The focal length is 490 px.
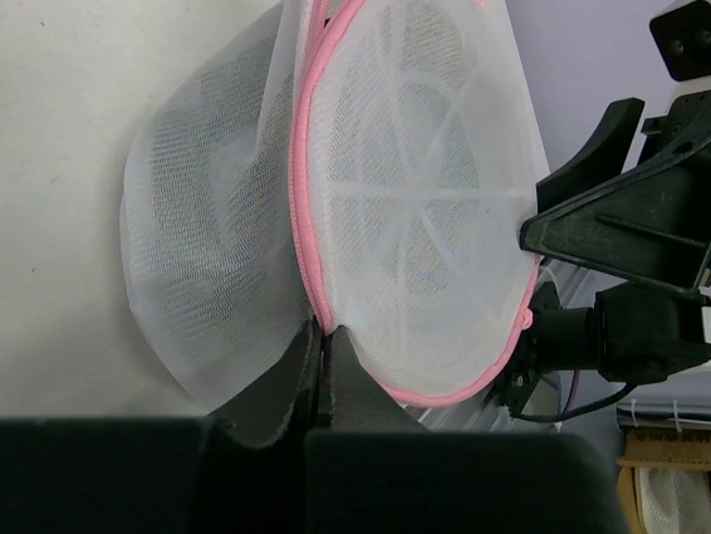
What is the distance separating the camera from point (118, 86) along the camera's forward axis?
215mm

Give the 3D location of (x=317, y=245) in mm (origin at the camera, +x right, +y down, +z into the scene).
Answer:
(-10, -6, 132)

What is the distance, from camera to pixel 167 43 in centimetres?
23.7

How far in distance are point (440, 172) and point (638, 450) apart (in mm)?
729

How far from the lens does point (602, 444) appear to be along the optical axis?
680 mm

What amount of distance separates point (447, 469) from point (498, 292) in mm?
193

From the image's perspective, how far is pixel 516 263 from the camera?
22.6 cm

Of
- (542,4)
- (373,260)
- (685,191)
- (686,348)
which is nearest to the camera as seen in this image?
(373,260)

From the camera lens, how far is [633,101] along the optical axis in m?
0.283

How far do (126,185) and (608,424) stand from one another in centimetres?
74.2

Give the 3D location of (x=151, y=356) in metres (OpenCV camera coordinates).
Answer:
(-0.088, 0.038, 0.208)

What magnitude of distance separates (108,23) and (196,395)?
0.553ft

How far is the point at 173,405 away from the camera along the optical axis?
0.213m

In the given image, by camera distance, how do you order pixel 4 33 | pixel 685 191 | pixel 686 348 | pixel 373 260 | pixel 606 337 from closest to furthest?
pixel 373 260 → pixel 4 33 → pixel 685 191 → pixel 686 348 → pixel 606 337

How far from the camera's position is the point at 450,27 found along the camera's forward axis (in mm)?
181

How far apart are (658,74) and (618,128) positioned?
17.22 inches

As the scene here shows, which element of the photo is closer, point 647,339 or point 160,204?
point 160,204

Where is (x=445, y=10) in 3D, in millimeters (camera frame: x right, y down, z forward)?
(32, -92, 176)

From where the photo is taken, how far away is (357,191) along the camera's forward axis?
0.506 ft

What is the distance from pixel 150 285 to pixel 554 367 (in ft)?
1.389

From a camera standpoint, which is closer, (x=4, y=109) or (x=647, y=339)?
(x=4, y=109)

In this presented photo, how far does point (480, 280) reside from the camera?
0.684ft
